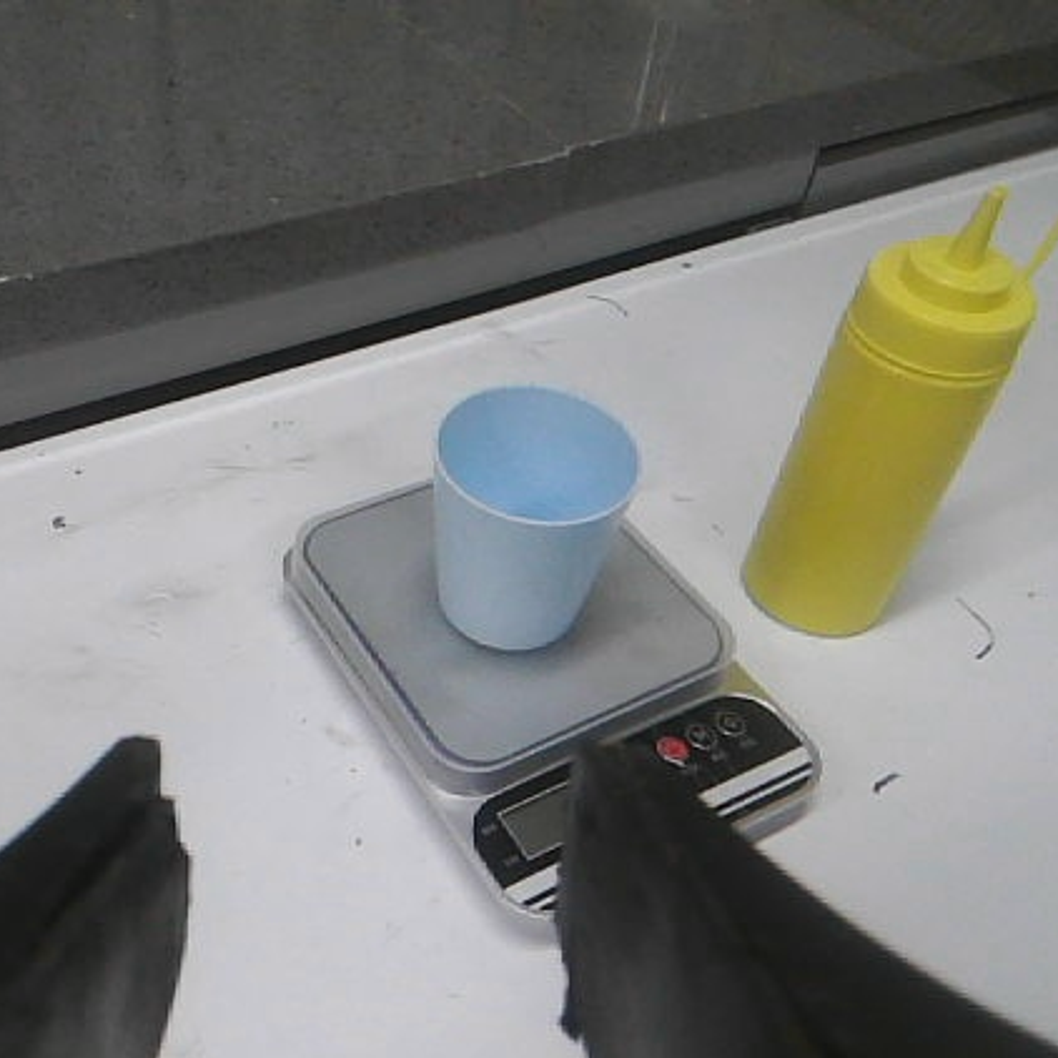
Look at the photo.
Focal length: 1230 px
Q: Tell me how far it is between the cup @ (x=532, y=487) and the bottle @ (x=941, y=314). Roughly is fine. Spell it out.
A: sixteen centimetres
Q: Could you tell me how long the cup @ (x=532, y=487) is in the real world? Roughly is fine. Spell it out.
A: ten centimetres
Q: Planning a pinch grasp on the cup @ (x=532, y=487): how wide is it? Roughly is fine. Spell it out.
A: seven centimetres
